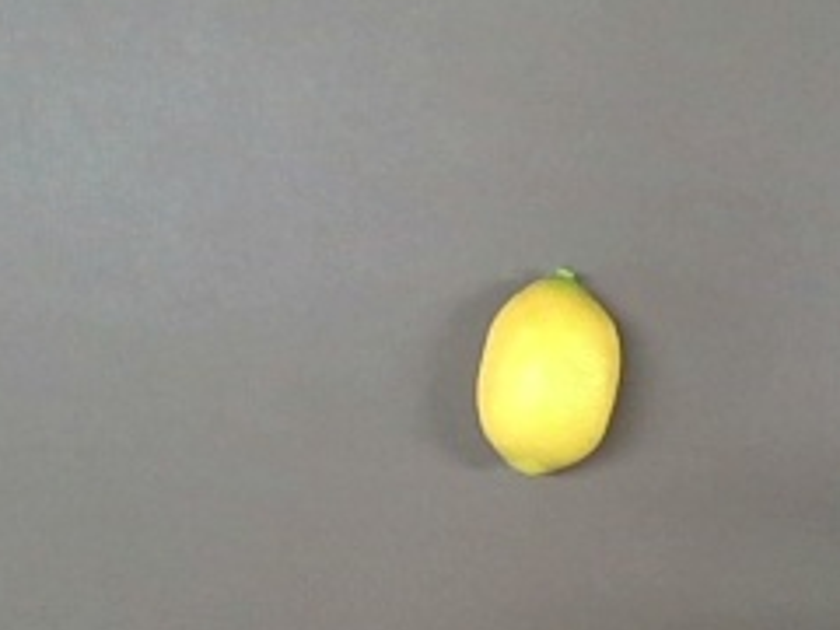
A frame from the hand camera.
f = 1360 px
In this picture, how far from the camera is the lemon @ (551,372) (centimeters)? Depth: 59.3cm.
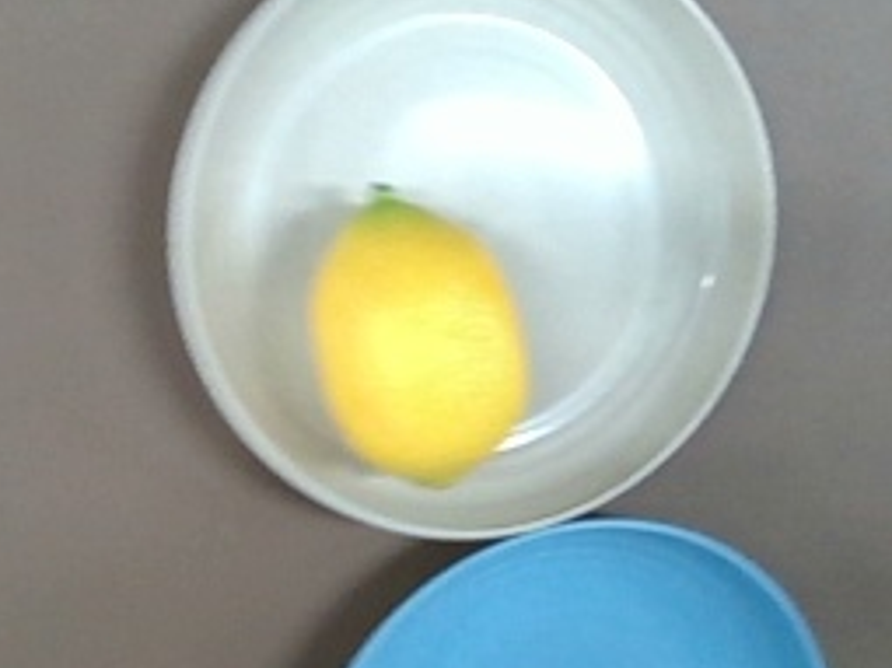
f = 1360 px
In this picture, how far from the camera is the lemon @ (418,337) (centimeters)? Depth: 39.0cm.
